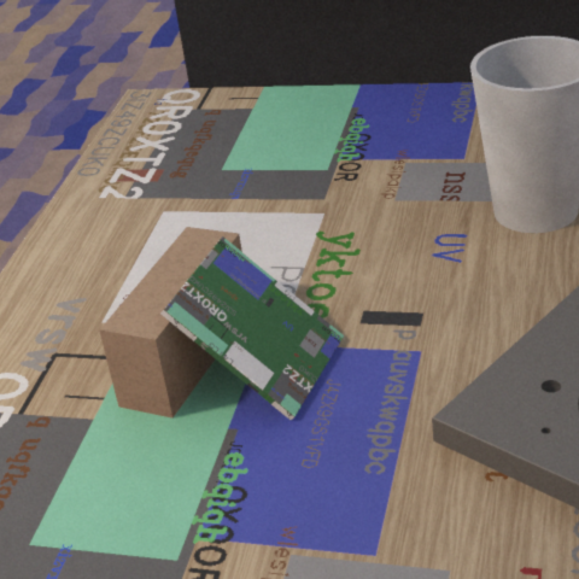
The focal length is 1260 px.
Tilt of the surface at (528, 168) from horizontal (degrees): 84 deg
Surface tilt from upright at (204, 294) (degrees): 49 deg
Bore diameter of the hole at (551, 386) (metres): 0.01 m
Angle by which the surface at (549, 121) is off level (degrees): 84 deg
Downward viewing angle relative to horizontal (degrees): 34 deg
